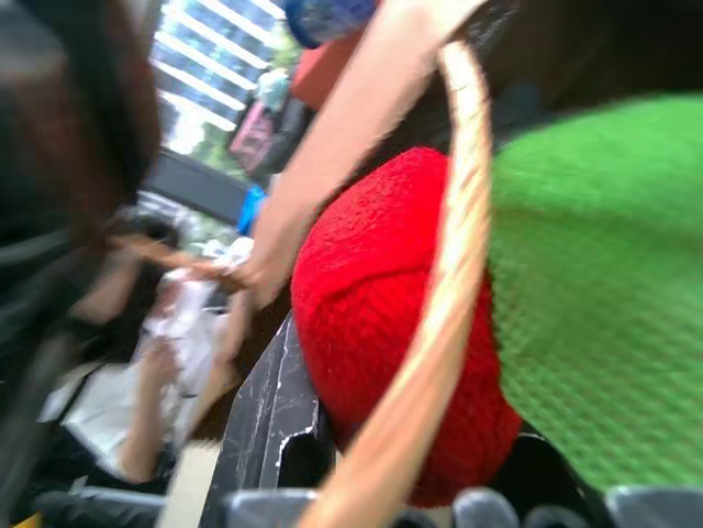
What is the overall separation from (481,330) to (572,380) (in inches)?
0.49

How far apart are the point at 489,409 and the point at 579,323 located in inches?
0.63

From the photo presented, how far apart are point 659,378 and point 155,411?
994 millimetres

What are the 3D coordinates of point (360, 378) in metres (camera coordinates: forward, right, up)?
(0.059, 0.002, -0.015)

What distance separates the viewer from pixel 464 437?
0.058m

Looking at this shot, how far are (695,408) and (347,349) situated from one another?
4.1 cm

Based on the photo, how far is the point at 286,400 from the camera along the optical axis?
0.204 ft

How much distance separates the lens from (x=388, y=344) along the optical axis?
57 millimetres

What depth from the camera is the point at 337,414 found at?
0.061m

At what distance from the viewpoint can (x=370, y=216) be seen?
0.061 m

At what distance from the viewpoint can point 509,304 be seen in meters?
0.057

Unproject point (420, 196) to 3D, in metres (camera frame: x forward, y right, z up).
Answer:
(0.061, 0.010, 0.010)

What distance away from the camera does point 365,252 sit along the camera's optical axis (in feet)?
0.187

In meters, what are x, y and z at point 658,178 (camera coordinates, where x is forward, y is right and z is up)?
(0.057, 0.042, 0.012)

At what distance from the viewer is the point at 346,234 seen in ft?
0.200

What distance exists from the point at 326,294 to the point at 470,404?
0.024m

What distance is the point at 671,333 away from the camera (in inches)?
1.98
